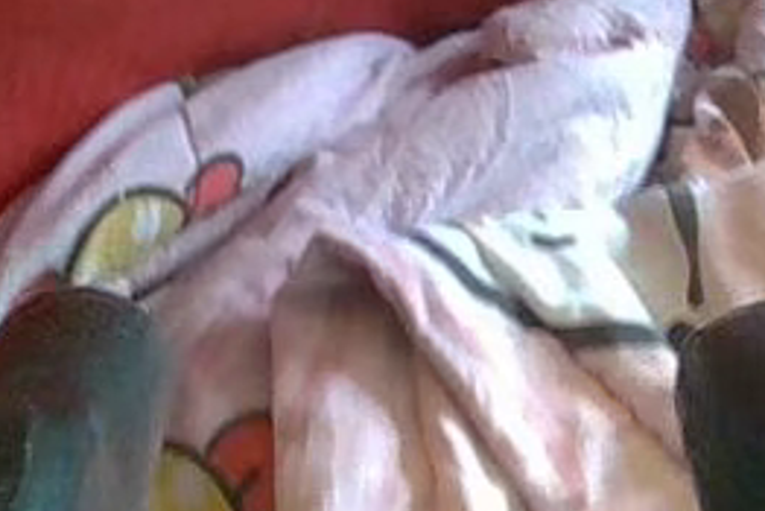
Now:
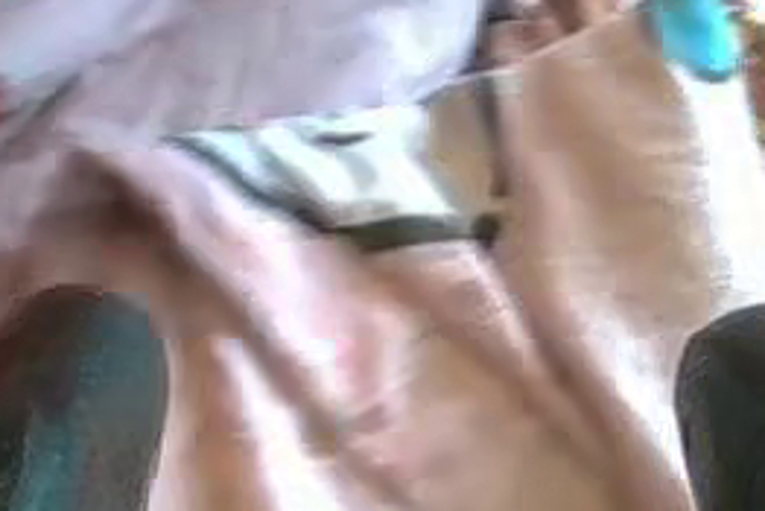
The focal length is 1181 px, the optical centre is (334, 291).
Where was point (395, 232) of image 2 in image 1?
[601, 335]
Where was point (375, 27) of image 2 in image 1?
[576, 133]
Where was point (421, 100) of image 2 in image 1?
[620, 207]
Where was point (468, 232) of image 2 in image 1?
[665, 338]
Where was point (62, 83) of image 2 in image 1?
[293, 165]
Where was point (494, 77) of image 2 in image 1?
[692, 193]
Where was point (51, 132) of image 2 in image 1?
[290, 213]
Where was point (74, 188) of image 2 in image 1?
[316, 268]
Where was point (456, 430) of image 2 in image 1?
out of view
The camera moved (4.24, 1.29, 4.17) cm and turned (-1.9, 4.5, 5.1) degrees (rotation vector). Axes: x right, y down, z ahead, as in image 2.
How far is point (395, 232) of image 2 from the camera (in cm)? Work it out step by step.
Match in image 1: (601, 335)
Lens distortion: small
Without the rotation = (601, 335) rotated by (1.9, -4.5, -5.1) degrees = (506, 276)
Disparity in x = 506 - 395 = 111 px
Pixels from centre = 506 - 334 = 172 px
Depth = (focal length × move right - pixels from centre × move ahead) / disparity = (1181 × 4.24 - 172 × 4.17) / 111 = (5007.44 - 717.24) / 111 = 4290.2 / 111 = 38.7 cm
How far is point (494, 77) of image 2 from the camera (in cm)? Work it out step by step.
Match in image 1: (692, 193)
Lens distortion: small
Without the rotation = (692, 193) rotated by (1.9, -4.5, -5.1) degrees = (583, 129)
Disparity in x = 583 - 494 = 89 px
Pixels from centre = 583 - 334 = 249 px
Depth = (focal length × move right - pixels from centre × move ahead) / disparity = (1181 × 4.24 - 249 × 4.17) / 89 = (5007.44 - 1038.33) / 89 = 3969.11 / 89 = 44.6 cm
